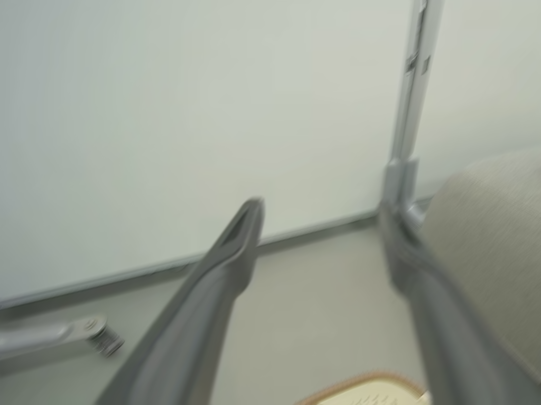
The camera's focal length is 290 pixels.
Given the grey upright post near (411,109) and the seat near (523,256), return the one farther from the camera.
the grey upright post
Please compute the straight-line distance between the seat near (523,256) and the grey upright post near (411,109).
about 18.0 inches
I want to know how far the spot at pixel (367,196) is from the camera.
about 31.2 inches
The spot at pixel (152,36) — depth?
about 19.1 inches
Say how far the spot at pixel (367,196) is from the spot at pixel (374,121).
about 8.5 inches
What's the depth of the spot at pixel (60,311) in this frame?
about 27.9 inches
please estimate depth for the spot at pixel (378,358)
about 21.4 inches
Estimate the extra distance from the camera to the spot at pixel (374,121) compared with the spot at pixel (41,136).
about 6.4 inches
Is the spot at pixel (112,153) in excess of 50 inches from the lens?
no
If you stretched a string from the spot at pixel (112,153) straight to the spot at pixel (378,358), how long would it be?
about 25.0 inches
